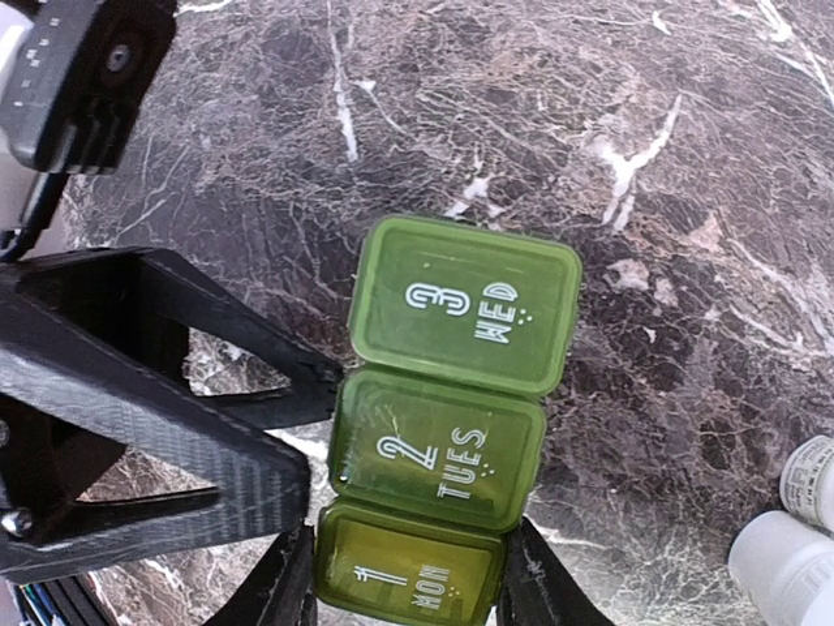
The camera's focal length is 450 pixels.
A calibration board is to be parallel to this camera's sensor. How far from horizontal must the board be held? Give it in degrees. 19 deg
